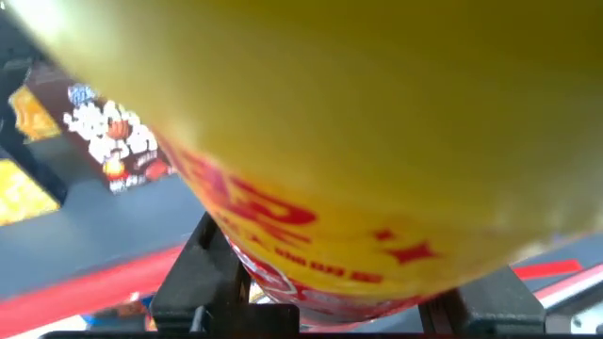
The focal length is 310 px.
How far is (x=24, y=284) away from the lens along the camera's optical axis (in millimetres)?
290

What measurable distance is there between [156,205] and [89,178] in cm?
10.6

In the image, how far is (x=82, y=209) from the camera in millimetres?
347

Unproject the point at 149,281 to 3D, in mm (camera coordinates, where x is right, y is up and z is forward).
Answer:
(-148, -106, 303)

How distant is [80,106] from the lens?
278 mm

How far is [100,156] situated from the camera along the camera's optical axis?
318 millimetres

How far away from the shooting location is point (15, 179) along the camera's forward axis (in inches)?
12.07

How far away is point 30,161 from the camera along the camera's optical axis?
31.6 centimetres

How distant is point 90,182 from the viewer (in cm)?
37.2

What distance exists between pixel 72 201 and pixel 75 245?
64 mm

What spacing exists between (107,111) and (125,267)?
0.151 metres

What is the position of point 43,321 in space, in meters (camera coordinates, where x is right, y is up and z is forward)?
(-0.242, -0.140, 0.290)

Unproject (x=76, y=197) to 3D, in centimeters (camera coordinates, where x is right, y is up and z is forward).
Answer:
(-26.1, -2.8, 35.9)

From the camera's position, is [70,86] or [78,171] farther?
[78,171]

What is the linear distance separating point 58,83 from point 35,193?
14.0 cm

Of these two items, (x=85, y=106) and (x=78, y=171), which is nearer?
(x=85, y=106)

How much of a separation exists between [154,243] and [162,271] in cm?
3.2

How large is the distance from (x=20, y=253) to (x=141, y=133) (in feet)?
0.566

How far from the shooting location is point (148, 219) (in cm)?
33.5

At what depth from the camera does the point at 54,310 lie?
0.289 m
